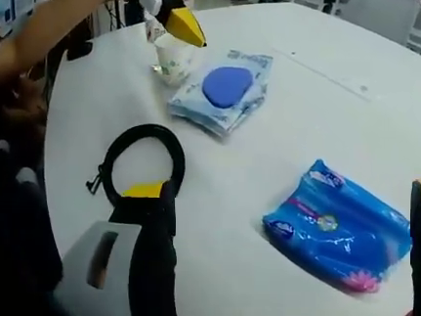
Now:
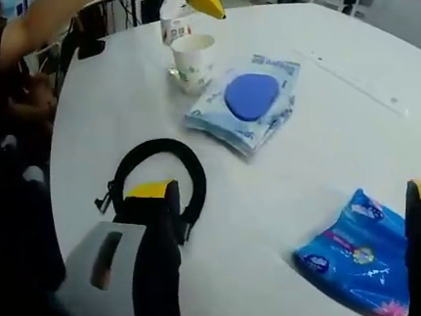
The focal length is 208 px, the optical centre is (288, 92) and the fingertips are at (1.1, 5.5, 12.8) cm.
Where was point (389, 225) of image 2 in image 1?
[351, 194]
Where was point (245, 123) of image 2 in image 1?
[220, 110]
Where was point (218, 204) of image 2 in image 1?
[196, 180]
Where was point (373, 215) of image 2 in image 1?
[333, 183]
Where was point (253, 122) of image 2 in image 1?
[227, 109]
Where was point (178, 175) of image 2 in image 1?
[161, 156]
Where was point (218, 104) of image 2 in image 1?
[196, 93]
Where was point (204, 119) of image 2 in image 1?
[184, 106]
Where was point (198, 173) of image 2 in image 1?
[178, 153]
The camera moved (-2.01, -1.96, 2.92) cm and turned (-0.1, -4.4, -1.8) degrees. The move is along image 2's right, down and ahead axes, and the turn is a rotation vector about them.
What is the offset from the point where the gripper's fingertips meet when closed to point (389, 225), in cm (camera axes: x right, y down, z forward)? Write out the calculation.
Same point in image 1: (351, 194)
Lens distortion: too large to triangulate
Depth by eye ≈ 13.4 cm
Right of the camera ≈ 8.6 cm
Down from the camera ≈ 11.3 cm
From the fingertips = (right, down, depth) − fingertips = (8.6, 11.3, 13.4) − (1.1, 5.5, 12.8) = (7.5, 5.8, 0.6) cm
Between the fingers? no
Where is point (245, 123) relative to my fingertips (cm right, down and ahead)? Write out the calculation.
Same point in image 1: (220, 110)
Lens distortion: small
With the camera's turn undone = (220, 110) rotated by (0.1, 4.4, 1.8) degrees = (237, 107)
Disparity in y = 107 − 123 = -16 px
Pixels from centre = 107 − 92 = 15 px
Depth = (focal length × move down − pixels from centre × move ahead) / disparity = (208 × (-1.96) − 15 × 2.92) / (-16) = (-407.68 − 43.8) / (-16) = -451.48 / (-16) = 28.2 cm
Right of the camera ≈ -6.0 cm
Down from the camera ≈ 4.4 cm
From the fingertips = (right, down, depth) − fingertips = (-6.0, 4.4, 28.2) − (1.1, 5.5, 12.8) = (-7.1, -1.1, 15.4) cm
Between the fingers? no
